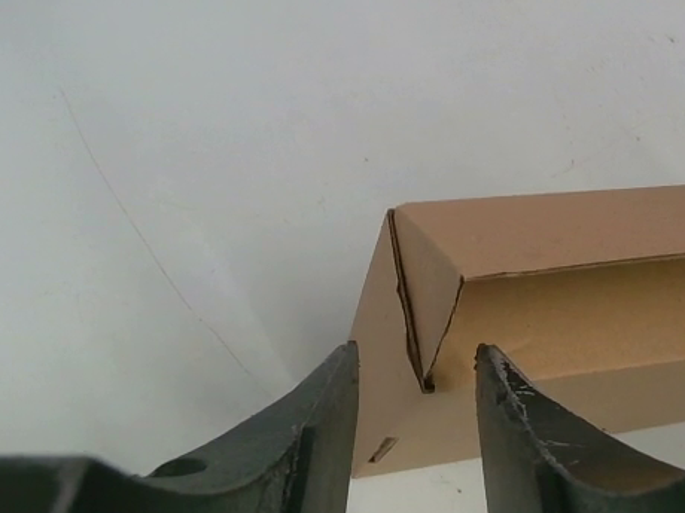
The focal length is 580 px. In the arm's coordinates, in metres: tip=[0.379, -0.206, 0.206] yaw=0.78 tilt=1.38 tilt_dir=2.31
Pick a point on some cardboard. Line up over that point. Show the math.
Cardboard: at (663, 304)
Going straight down, the gripper lands at: (345, 488)
Error right in the image ~ 0.096 m
Error up in the image ~ 0.039 m
Image right, in the arm's axes = (cos(yaw), sin(yaw)) = (cos(0.78), sin(0.78)) = (0.711, 0.703)
Image up, in the arm's axes = (-sin(yaw), cos(yaw)) = (-0.703, 0.711)
Move = error right * image right + error up * image up = 0.096 * (0.711, 0.703) + 0.039 * (-0.703, 0.711) = (0.041, 0.095) m
New position = tip + move = (0.379, -0.206) + (0.041, 0.095) = (0.420, -0.111) m
Length of the move = sqrt(0.041**2 + 0.095**2) = 0.103 m
Lined up already (within 0.02 m)? 0.103 >= 0.02, so no
